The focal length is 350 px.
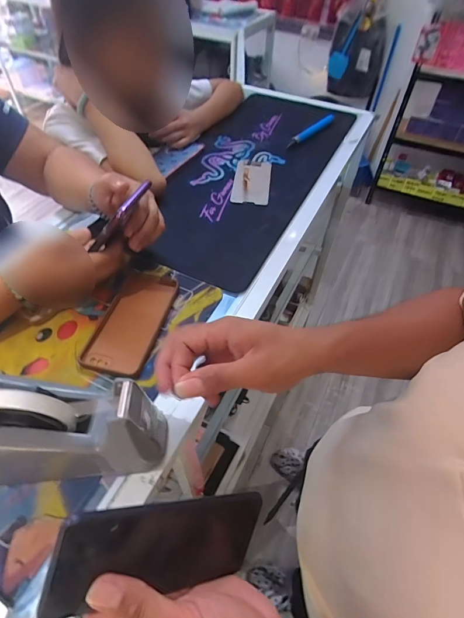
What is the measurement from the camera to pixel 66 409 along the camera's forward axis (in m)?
0.287

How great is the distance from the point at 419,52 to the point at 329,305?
1.358 meters

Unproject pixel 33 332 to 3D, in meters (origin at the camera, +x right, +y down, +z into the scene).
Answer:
(-0.253, 0.029, 0.441)

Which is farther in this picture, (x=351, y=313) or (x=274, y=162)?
(x=351, y=313)

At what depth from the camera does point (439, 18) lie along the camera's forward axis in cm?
168.8

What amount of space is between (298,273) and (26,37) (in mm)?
1755

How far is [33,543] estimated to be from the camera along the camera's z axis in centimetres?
30.5

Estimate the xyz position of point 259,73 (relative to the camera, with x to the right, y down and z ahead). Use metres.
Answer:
(0.133, -1.155, 1.691)

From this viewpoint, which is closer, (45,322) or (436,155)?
(45,322)

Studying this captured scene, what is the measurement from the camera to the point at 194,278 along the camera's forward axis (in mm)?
509

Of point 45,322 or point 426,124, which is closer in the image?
point 45,322

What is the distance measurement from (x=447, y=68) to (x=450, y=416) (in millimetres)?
2308

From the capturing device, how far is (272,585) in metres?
1.071

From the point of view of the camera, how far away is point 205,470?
1.054 m

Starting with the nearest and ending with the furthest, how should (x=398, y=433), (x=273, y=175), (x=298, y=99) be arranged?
(x=398, y=433) < (x=273, y=175) < (x=298, y=99)

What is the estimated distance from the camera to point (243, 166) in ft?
2.291

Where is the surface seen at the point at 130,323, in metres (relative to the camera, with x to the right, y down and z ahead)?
(-0.134, 0.020, 0.456)

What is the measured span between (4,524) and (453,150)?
2538mm

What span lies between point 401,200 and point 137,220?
2331mm

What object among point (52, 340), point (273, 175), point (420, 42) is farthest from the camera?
point (420, 42)

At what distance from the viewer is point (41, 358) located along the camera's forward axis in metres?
0.419

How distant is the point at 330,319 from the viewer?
76.19 inches

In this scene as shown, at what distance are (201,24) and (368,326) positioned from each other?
1.671m
